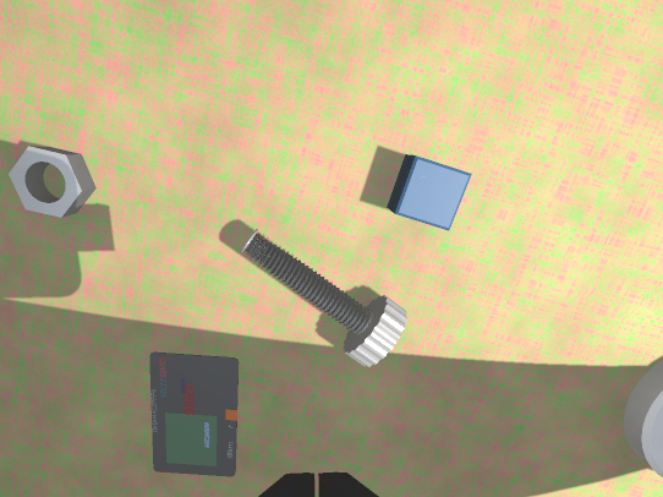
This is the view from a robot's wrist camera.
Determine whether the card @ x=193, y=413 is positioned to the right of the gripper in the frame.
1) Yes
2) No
2
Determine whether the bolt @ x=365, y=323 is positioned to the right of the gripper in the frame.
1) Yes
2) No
1
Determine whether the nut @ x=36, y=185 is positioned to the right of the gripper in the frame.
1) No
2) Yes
1
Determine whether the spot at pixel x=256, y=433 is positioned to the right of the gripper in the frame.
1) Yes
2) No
2
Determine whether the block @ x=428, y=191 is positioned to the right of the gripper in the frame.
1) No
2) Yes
2
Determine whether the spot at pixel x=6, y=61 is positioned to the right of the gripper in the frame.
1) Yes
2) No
2
